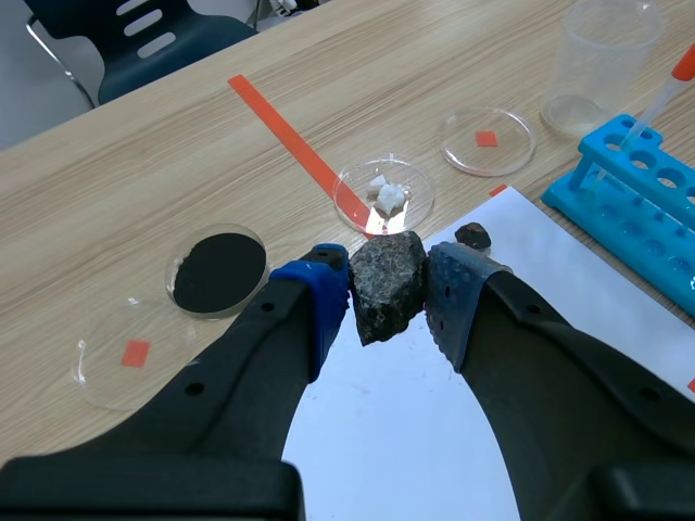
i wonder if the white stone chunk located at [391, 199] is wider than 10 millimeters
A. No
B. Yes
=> B.
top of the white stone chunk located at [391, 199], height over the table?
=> 17 millimeters.
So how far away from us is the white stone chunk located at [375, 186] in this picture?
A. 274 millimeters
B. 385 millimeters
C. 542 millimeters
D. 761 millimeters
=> B.
